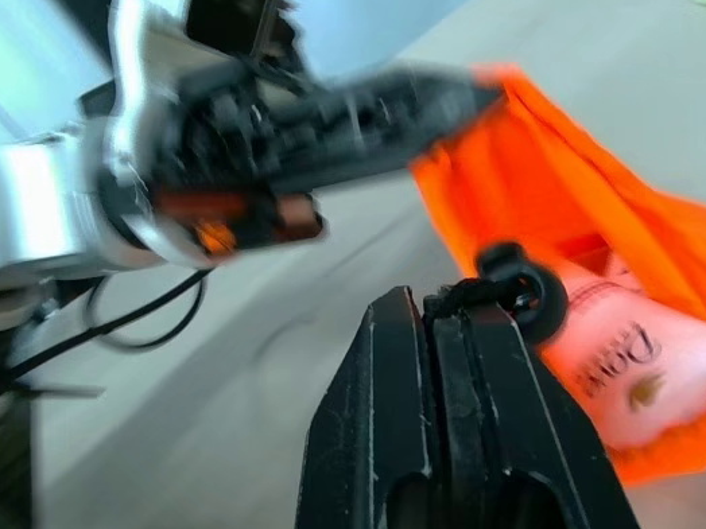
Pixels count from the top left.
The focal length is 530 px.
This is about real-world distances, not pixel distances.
Query: Please estimate how far point x=255, y=403 lies from point x=109, y=259.
Result: ~13.5 centimeters
Query: What is the distance between the camera and point x=539, y=417?
Result: ~6.2 centimeters
Query: Report the depth value at point x=255, y=403.
Result: ~31.0 centimeters
Query: If I'm looking through this camera, how far away is point x=177, y=475?
Result: ~29.9 centimeters
Query: I'd like to know which is nearer the camera: point x=41, y=467 or point x=109, y=259.
Result: point x=109, y=259
Query: Depth-wise, point x=681, y=388 or point x=453, y=446: which comes first?
Result: point x=453, y=446
